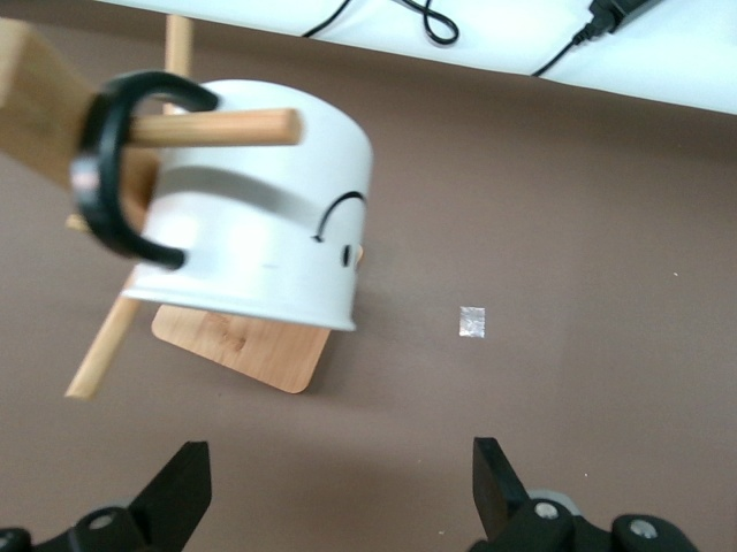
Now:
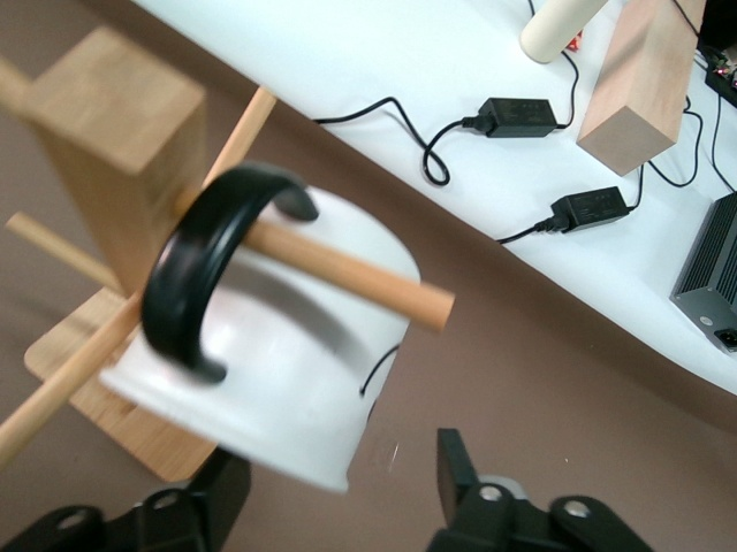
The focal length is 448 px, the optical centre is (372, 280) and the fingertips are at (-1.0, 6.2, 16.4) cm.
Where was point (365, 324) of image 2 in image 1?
[292, 177]
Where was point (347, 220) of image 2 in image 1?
[245, 92]
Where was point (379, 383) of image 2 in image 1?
[344, 229]
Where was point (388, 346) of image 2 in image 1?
[337, 193]
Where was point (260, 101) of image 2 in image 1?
[177, 22]
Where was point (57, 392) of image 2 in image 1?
[112, 321]
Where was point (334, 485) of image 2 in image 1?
[333, 324]
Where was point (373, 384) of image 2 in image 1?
[334, 230]
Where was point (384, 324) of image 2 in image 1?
[320, 174]
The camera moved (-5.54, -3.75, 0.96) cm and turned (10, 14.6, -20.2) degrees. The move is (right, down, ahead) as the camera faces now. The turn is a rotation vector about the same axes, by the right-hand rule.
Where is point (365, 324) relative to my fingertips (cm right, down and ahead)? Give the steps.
In image 1: (292, 177)
Lens distortion: small
With the camera's turn undone = (292, 177) rotated by (-10, -14.6, 20.2) degrees = (202, 209)
Disparity in x = 202 - 365 = -163 px
Pixels from centre = 202 - 372 = -170 px
Depth = (focal length * move right - pixels from centre * move ahead) / disparity = (448 * (-5.54) - (-170) * 0.96) / (-163) = (-2481.92 - (-163.2)) / (-163) = -2318.72 / (-163) = 14.2 cm
Right of the camera = (x - centre x) * depth / focal length = (365 - 372) * 14.2 / 448 = -0.2 cm
Down from the camera = (y - centre y) * depth / focal length = (324 - 280) * 14.2 / 448 = 1.4 cm
From the fingertips = (right, down, depth) - fingertips = (-0.2, 1.4, 14.2) - (-1.0, 6.2, 16.4) = (0.8, -4.8, -2.2) cm
Would the fingertips close on that exact spot? no
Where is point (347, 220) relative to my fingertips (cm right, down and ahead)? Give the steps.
In image 1: (245, 92)
Lens distortion: small
With the camera's turn undone = (245, 92) rotated by (-10, -14.6, 20.2) degrees = (190, 113)
Disparity in x = 190 - 347 = -157 px
Pixels from centre = 190 - 372 = -182 px
Depth = (focal length * move right - pixels from centre * move ahead) / disparity = (448 * (-5.54) - (-182) * 0.96) / (-157) = (-2481.92 - (-174.72)) / (-157) = -2307.2 / (-157) = 14.7 cm
Right of the camera = (x - centre x) * depth / focal length = (347 - 372) * 14.7 / 448 = -0.8 cm
Down from the camera = (y - centre y) * depth / focal length = (220 - 280) * 14.7 / 448 = -2.0 cm
From the fingertips = (right, down, depth) - fingertips = (-0.8, -2.0, 14.7) - (-1.0, 6.2, 16.4) = (0.2, -8.2, -1.7) cm
Would the fingertips close on that exact spot? no
